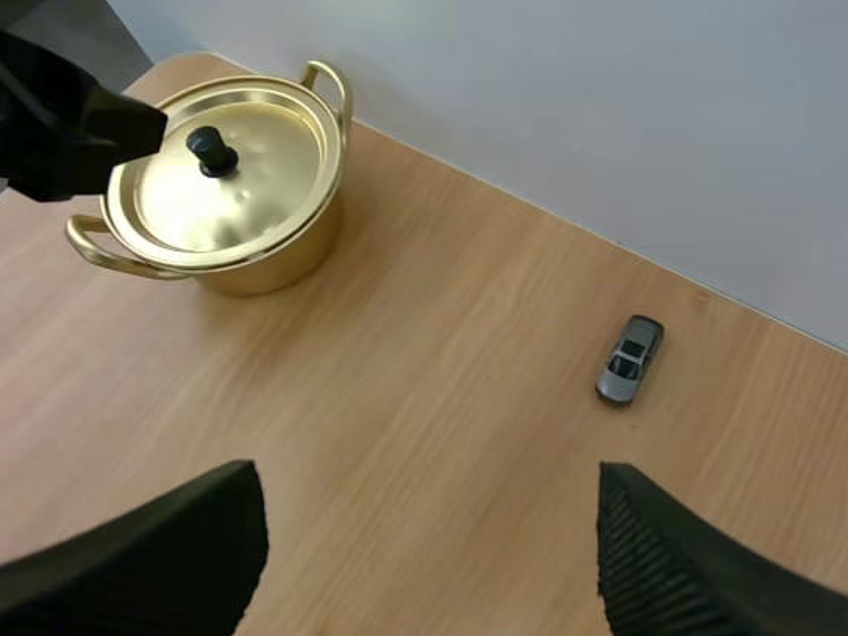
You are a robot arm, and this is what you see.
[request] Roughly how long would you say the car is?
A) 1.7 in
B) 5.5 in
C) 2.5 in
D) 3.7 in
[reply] C
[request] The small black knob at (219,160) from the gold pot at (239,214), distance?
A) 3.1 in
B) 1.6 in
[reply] B
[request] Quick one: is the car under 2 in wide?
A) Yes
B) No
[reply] A
